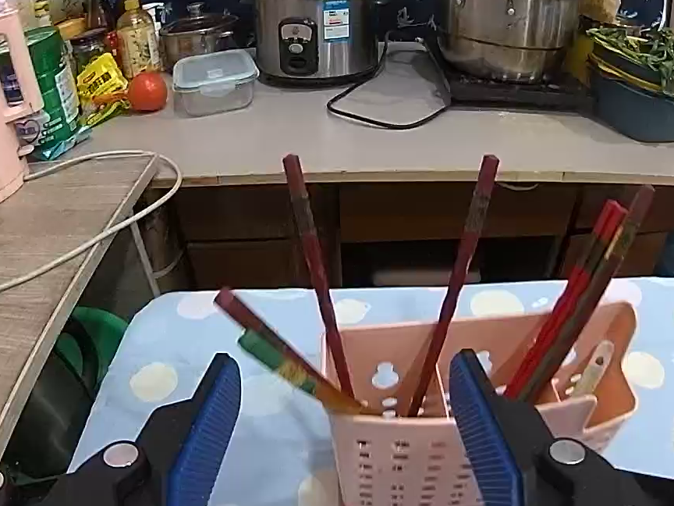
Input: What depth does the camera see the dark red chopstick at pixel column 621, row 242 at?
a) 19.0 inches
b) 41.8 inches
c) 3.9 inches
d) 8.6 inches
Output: d)
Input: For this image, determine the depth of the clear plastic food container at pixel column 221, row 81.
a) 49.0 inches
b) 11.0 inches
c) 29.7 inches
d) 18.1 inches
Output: c)
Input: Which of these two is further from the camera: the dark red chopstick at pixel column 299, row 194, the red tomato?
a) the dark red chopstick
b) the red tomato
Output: b)
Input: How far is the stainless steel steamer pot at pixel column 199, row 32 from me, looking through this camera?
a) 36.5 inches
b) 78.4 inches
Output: a)
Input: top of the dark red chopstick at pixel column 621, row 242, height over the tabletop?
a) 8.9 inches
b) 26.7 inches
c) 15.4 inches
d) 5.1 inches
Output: a)
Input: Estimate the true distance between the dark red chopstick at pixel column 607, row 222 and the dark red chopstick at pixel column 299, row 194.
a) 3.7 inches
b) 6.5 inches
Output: b)
